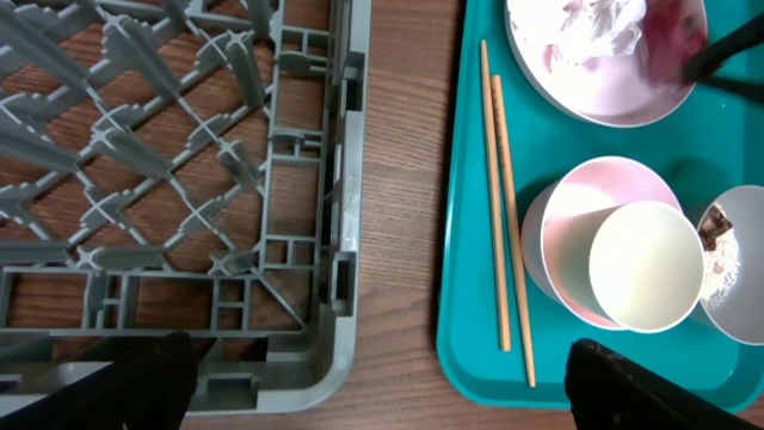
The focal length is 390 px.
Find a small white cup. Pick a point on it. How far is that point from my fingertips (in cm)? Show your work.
Where the fingertips would meet: at (379, 353), depth ≈ 9.5 cm
Small white cup: at (646, 258), depth ≈ 22.6 cm
Ahead = object depth - fingertip depth = 22.6 - 9.5 = 13.1 cm
Right of the fingertips ≈ 15.6 cm
Down from the fingertips ≈ -0.9 cm
Total distance = √(ahead² + right² + down²) = √(13.1² + 15.6² + (-0.9)²) = 20.4 cm
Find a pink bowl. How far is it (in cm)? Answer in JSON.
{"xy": [609, 183], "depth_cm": 28.8}
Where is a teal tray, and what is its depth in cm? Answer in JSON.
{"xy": [701, 147], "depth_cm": 34.9}
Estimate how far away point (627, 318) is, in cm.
21.9
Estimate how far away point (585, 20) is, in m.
0.31
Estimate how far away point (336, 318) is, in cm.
17.4
